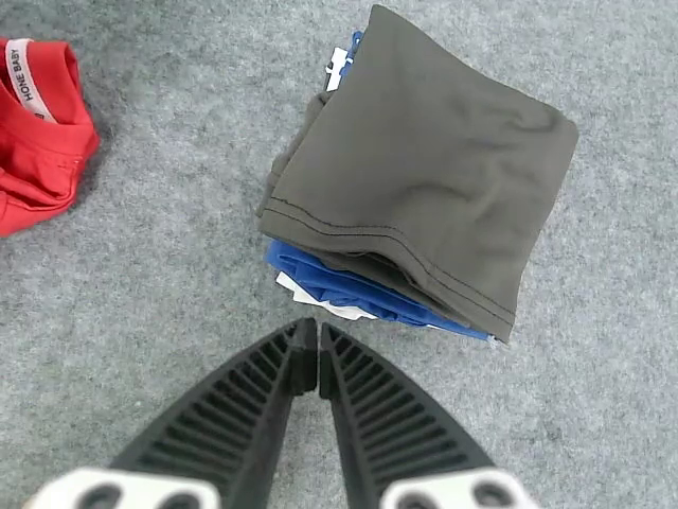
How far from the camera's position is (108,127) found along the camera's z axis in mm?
279

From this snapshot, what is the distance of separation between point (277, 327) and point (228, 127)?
12.9 centimetres

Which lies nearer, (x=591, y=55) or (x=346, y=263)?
(x=346, y=263)

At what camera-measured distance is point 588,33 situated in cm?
40.5

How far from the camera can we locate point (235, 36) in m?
0.31

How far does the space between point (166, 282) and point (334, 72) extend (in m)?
0.17

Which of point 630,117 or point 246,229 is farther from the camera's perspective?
point 630,117

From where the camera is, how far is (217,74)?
302 mm

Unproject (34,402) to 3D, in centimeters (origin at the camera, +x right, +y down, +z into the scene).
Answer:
(-16.6, 7.8, 25.2)

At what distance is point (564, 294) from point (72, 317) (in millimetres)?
332

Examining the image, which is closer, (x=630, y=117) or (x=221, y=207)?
(x=221, y=207)

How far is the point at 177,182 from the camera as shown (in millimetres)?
288

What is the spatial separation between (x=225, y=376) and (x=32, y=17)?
0.28m

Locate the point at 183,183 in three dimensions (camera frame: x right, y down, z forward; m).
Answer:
(-0.100, -0.043, 0.289)

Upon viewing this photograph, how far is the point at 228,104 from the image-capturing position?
302 millimetres

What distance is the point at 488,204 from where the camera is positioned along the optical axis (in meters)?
0.29

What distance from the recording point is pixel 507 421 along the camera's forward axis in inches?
13.36

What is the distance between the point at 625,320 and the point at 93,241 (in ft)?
1.26

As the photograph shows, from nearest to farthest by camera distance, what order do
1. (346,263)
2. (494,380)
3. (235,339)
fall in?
1. (346,263)
2. (235,339)
3. (494,380)

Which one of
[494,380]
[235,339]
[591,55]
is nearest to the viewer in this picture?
[235,339]

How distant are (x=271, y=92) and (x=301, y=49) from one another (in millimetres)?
38

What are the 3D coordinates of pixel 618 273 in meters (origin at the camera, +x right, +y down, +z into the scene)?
(0.215, 0.014, 0.384)

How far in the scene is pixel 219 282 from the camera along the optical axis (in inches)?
11.35
